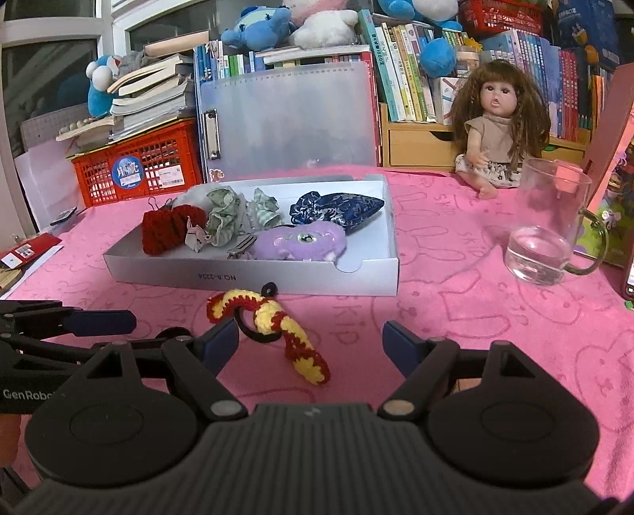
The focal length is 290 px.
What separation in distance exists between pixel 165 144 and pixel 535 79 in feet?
2.662

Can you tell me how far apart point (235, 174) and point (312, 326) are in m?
0.417

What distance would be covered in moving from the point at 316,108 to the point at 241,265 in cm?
38.6

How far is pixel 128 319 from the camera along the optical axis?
17.3 cm

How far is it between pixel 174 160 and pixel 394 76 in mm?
486

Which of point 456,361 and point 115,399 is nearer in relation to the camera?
point 115,399

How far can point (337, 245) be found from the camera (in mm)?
255

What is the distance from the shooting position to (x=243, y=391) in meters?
0.163

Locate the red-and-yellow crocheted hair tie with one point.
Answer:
(274,317)

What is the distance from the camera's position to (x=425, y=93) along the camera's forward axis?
1.697 feet

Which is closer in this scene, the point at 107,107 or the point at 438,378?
the point at 438,378

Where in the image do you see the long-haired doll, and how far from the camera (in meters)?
(499, 123), 0.392 meters

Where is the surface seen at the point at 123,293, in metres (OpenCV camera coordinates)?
(-0.199, 0.044, 0.261)

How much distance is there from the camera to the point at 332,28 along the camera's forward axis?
1.529 ft

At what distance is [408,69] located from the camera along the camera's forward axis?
1.637 feet

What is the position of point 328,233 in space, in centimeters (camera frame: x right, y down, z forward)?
(1.4, -1.6, 25.9)

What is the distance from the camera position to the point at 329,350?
0.188 m

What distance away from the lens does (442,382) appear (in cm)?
6.7

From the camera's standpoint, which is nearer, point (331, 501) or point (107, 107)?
point (331, 501)

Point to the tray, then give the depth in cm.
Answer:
[253, 273], 23.4 cm
